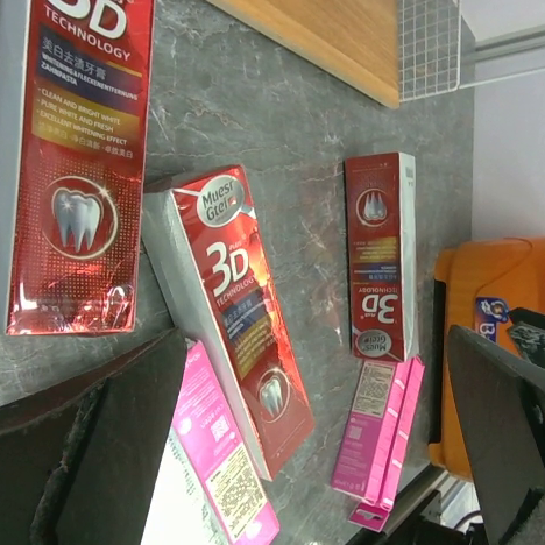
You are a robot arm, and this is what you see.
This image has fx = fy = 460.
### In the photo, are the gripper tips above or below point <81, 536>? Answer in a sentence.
In the photo, the gripper tips are above point <81, 536>.

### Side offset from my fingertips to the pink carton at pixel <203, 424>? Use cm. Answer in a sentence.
Taken left-right from the claw, the pink carton at pixel <203, 424> is located 6.4 cm left.

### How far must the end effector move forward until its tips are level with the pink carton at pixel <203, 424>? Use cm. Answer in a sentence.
The remaining forward travel before the fingers are even with the pink carton at pixel <203, 424> is 2.1 cm.

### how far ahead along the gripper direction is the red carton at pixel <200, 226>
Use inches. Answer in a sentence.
The red carton at pixel <200, 226> lies ahead of the gripper tips, along the gripper axis, by 3.9 in.

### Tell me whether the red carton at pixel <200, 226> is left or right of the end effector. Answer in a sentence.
To line up with the red carton at pixel <200, 226>, the gripper must shift left.

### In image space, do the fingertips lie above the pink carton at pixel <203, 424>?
Yes.

